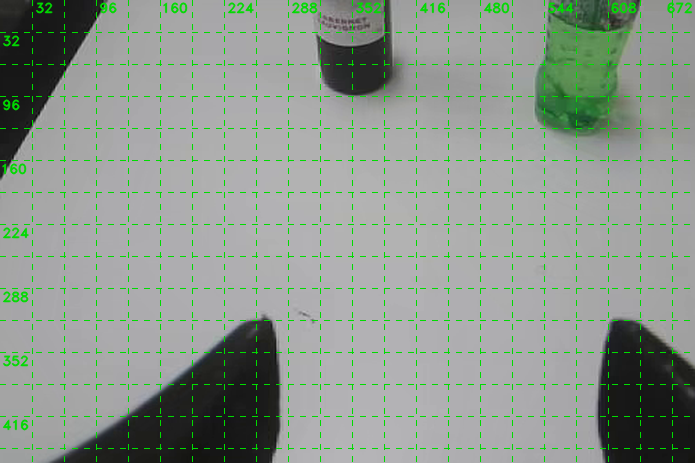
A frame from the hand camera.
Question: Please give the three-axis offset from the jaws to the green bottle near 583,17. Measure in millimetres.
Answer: right by 99, then up by 23, then forward by 357

